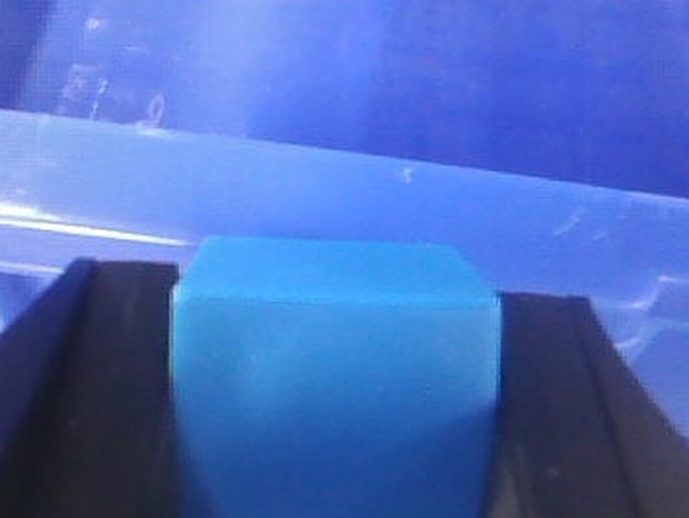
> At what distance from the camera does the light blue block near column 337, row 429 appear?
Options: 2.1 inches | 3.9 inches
3.9 inches
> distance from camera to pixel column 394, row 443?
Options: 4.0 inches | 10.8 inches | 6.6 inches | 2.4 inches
4.0 inches
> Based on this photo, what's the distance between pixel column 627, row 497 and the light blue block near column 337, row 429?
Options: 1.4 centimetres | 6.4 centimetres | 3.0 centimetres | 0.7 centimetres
3.0 centimetres
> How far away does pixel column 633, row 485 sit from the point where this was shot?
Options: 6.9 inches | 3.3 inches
3.3 inches
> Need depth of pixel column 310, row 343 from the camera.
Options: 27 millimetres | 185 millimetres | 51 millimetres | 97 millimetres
97 millimetres
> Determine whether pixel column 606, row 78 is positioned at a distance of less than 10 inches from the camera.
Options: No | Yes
No
